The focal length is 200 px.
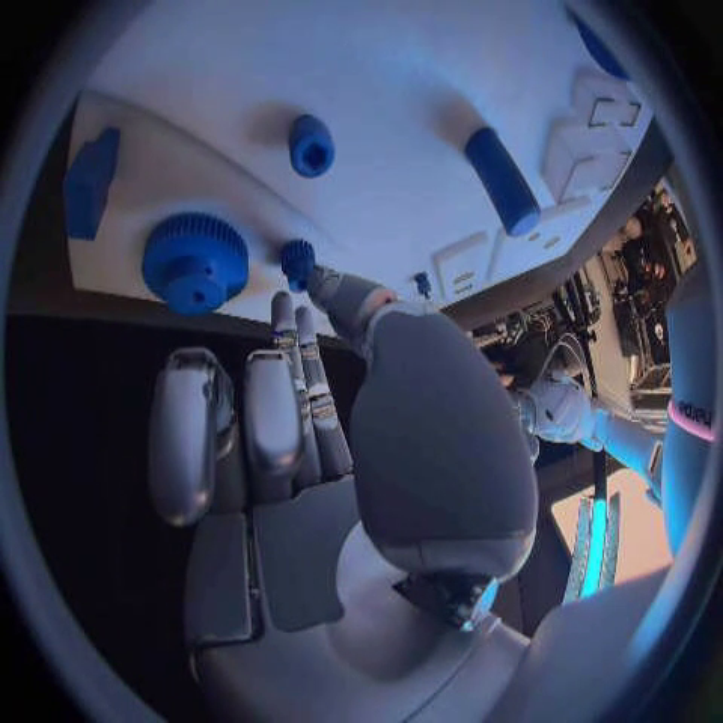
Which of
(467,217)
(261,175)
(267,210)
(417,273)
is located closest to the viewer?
(261,175)

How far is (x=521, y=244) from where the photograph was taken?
0.157 meters

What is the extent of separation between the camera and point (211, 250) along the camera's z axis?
0.078m

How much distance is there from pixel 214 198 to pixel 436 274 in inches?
7.70

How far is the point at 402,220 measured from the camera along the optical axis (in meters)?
0.110

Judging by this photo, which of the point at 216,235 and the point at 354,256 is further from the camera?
the point at 354,256

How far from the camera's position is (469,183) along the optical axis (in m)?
0.083

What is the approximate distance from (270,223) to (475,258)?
0.584 ft

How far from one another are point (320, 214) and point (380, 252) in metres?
0.061

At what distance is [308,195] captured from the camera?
0.074 m

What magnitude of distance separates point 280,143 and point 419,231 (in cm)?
10.1

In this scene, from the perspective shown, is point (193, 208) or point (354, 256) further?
point (354, 256)

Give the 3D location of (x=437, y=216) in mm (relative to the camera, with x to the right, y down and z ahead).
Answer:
(52, -74, 111)

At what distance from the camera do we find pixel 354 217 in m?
0.097

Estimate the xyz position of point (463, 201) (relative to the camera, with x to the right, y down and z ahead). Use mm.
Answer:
(65, -78, 98)

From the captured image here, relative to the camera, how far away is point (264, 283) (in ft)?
0.441

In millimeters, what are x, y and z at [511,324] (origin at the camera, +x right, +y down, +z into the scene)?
(1089, -204, 1167)

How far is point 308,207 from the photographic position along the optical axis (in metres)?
0.081

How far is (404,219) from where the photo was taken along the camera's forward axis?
0.109 metres

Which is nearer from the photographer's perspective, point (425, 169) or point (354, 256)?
point (425, 169)

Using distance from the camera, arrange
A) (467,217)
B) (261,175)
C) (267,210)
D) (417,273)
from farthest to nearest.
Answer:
(417,273)
(467,217)
(267,210)
(261,175)

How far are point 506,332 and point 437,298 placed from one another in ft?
4.704

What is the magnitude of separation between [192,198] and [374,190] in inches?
3.27
